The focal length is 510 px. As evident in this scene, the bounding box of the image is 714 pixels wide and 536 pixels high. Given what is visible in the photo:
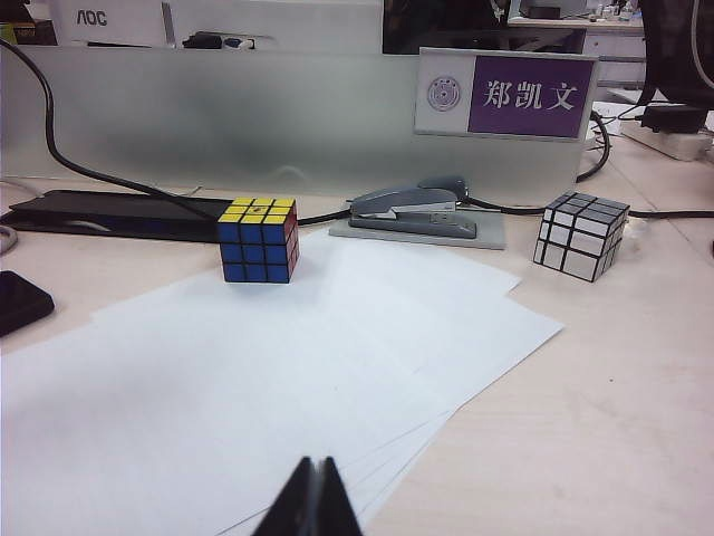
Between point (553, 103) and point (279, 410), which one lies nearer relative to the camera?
point (279, 410)

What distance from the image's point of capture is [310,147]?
0.614m

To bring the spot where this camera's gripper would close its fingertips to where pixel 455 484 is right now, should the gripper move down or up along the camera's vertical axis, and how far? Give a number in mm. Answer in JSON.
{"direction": "down", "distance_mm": 78}

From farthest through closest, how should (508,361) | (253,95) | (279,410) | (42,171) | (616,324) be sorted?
(42,171) > (253,95) > (616,324) > (508,361) > (279,410)

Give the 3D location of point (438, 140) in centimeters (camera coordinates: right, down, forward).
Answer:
(8.7, -14.5, 58.3)

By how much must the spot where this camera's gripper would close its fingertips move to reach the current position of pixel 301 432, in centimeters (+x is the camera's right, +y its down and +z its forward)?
(-2.7, 6.0, 20.3)

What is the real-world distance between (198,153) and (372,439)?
469 mm

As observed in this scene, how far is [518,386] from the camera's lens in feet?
1.103

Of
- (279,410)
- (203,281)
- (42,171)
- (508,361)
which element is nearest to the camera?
(279,410)

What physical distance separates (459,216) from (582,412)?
0.906 feet

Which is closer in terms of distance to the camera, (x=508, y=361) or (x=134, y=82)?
(x=508, y=361)

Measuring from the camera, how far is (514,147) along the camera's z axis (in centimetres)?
57.6

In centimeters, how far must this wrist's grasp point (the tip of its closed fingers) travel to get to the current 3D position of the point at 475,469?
20.9

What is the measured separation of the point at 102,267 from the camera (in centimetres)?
47.0

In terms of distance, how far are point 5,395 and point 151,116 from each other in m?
0.396

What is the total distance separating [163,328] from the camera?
386 millimetres

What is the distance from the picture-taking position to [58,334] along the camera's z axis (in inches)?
14.95

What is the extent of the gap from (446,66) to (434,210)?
0.154 m

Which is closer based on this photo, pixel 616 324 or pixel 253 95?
pixel 616 324

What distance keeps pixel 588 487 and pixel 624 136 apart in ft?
2.568

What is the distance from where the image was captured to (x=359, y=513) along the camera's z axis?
0.836 ft

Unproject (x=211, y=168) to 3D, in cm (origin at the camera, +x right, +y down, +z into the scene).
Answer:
(-19.3, -12.5, 64.5)

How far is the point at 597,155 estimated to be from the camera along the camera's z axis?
0.785m

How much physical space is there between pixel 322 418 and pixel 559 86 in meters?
0.428

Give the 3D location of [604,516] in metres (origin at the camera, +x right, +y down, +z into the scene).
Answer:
(0.121, 0.125, 0.255)

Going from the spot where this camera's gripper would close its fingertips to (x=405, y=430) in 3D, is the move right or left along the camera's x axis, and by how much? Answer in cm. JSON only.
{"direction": "right", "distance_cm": 3.4}

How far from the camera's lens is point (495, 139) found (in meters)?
0.573
